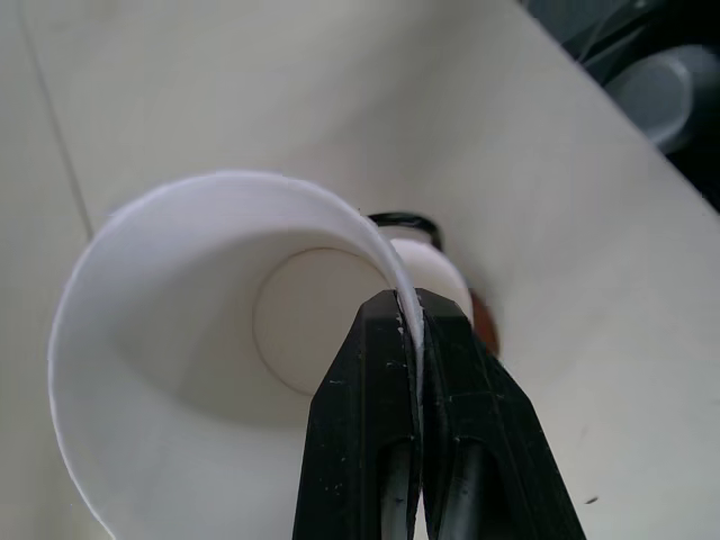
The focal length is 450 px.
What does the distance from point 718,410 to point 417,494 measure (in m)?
0.265

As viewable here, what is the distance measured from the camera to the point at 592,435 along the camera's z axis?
0.250 m

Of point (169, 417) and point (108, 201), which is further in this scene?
point (108, 201)

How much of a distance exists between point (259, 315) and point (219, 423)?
38 millimetres

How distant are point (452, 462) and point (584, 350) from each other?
0.772 feet

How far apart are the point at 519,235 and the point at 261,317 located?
7.75 inches

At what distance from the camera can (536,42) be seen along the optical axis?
325 mm

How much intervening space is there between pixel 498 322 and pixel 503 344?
0.046 feet

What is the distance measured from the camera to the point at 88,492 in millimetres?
83

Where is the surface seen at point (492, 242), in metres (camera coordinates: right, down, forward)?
(0.085, -0.019, 0.287)

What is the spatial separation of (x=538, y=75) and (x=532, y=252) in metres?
0.135

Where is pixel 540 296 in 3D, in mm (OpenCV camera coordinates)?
(111, 16, 274)

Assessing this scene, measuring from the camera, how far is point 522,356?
0.266 meters

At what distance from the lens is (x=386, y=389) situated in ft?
0.210

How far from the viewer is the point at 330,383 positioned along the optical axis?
66 mm

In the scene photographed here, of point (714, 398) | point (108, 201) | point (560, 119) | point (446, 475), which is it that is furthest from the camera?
point (108, 201)

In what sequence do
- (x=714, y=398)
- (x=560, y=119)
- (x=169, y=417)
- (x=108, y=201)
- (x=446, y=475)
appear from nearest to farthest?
(x=446, y=475) → (x=169, y=417) → (x=714, y=398) → (x=560, y=119) → (x=108, y=201)

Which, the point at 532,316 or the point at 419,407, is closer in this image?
the point at 419,407

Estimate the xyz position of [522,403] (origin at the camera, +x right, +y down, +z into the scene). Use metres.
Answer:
(0.023, 0.019, 0.064)

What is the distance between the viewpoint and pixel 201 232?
100 millimetres

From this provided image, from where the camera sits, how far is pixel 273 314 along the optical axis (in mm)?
148

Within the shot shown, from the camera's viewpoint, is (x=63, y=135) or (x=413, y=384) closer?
(x=413, y=384)

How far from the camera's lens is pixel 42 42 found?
1.453ft
